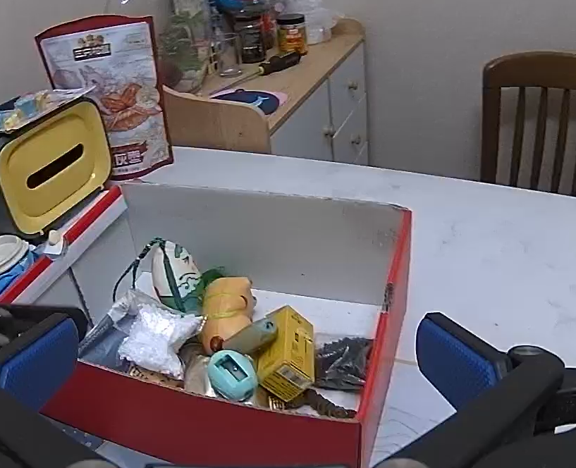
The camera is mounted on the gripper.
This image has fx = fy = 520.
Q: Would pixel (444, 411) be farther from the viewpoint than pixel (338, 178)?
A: Nope
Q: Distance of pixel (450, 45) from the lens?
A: Approximately 1.139 m
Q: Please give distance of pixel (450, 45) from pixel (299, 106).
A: Approximately 0.508 m
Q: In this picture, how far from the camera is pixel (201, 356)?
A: Approximately 0.403 m
